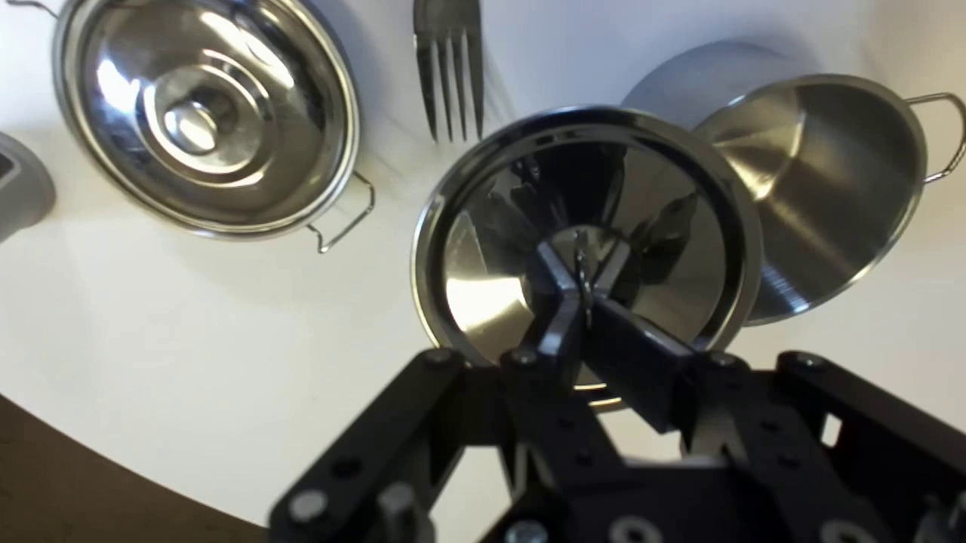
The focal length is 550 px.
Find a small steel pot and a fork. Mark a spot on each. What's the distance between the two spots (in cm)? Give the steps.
Small steel pot: pixel (816, 136), depth ≈ 22.3 cm
Fork: pixel (457, 25), depth ≈ 20.4 cm
Difference in the image plane ≈ 14.8 cm
Depth difference = 22.3 − 20.4 = 1.9 cm
Total distance = √(difference in the image plane² + depth difference²) = √(14.8² + 1.9²) = 14.9 cm
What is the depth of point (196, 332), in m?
0.28
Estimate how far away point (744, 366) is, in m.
0.12
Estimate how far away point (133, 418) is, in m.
0.32
